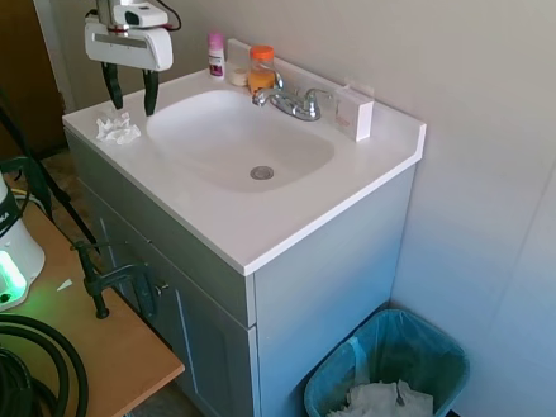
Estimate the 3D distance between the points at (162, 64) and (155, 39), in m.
0.045
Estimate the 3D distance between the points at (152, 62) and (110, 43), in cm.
10.8
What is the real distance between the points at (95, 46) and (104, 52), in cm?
2.5
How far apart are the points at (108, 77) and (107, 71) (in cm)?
1.3
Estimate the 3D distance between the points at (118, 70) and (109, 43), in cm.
6.5
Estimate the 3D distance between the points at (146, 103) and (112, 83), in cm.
9.3
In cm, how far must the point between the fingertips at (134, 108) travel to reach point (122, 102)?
4.1
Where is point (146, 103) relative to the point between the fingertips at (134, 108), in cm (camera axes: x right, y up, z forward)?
3.6, 0.5, -3.7
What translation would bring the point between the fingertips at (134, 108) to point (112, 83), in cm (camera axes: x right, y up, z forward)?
-4.2, 5.0, -1.2
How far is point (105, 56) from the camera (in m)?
0.977
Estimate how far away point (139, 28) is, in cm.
90.0
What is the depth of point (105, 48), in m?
0.970
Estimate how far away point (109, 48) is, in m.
0.965
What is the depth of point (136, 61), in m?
0.943
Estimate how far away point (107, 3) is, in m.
0.893
